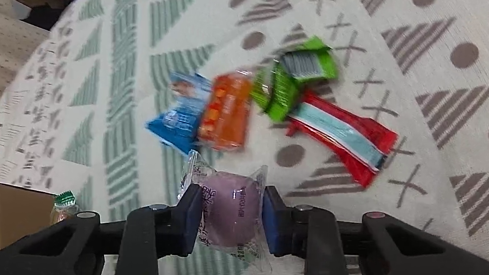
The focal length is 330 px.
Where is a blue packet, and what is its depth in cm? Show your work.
Position in the image: (174, 127)
Edge pixels: (166, 144), (200, 75)
Apparent size = √((200 − 166)² + (144 − 75)²) = 77 px
Actual size ≈ 5.7 cm
Distance = focal length × actual size ÷ apparent size = 330 × 5.7 ÷ 77 = 24.4 cm
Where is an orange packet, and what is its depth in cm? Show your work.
Position in the image: (224, 121)
Edge pixels: (219, 149), (231, 72)
Apparent size = √((231 − 219)² + (149 − 72)²) = 78 px
Actual size ≈ 5.3 cm
Distance = focal length × actual size ÷ apparent size = 330 × 5.3 ÷ 78 = 22.4 cm
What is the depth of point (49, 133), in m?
0.438
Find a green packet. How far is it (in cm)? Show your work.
Position in the image: (279, 83)
Edge pixels: (258, 105), (329, 47)
Apparent size = √((329 − 258)² + (105 − 47)²) = 92 px
Actual size ≈ 5.8 cm
Distance = focal length × actual size ÷ apparent size = 330 × 5.8 ÷ 92 = 20.8 cm
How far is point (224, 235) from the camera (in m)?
0.128
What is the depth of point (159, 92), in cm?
29.2
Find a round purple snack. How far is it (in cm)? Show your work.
Position in the image: (231, 208)
Edge pixels: (228, 173), (233, 247)
Apparent size = √((233 − 228)² + (247 − 173)²) = 74 px
Actual size ≈ 3.1 cm
Distance = focal length × actual size ÷ apparent size = 330 × 3.1 ÷ 74 = 13.8 cm
